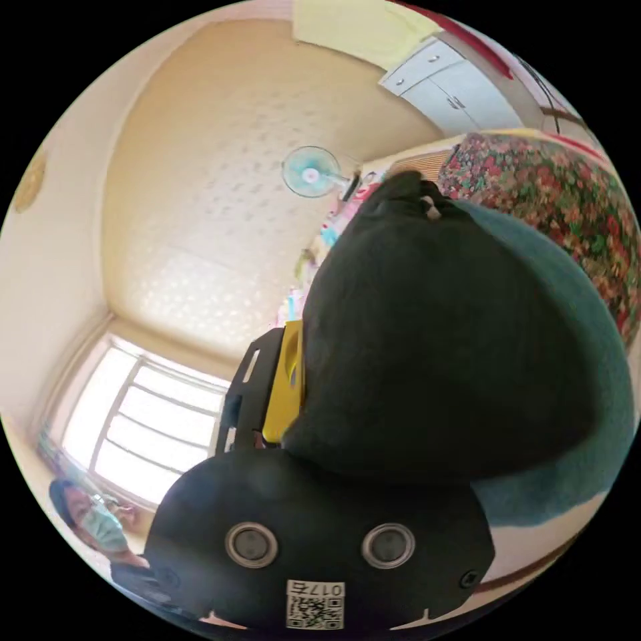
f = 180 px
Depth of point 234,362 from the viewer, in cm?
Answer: About 188.2 centimetres from the camera.
